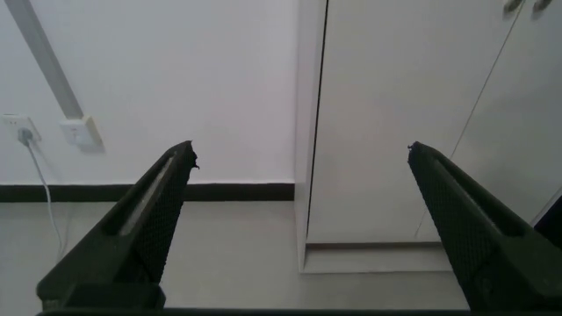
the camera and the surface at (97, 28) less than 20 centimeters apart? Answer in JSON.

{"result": false}

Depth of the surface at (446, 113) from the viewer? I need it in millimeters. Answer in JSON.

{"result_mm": 364}

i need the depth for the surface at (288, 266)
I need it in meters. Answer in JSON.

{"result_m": 0.592}

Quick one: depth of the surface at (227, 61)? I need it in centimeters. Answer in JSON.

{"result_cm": 53.0}

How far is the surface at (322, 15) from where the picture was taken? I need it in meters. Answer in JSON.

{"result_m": 0.287}

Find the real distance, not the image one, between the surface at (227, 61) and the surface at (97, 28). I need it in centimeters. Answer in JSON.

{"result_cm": 23.1}

